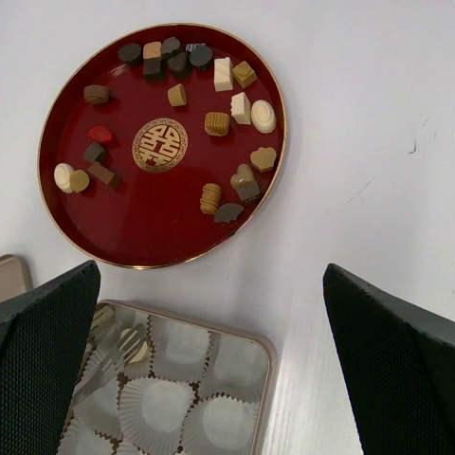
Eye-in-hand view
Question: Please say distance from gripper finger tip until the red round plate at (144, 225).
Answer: around 28.1 centimetres

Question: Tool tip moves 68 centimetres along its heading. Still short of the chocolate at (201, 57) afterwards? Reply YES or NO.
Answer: NO

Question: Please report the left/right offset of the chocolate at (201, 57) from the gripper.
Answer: left 1.8 centimetres

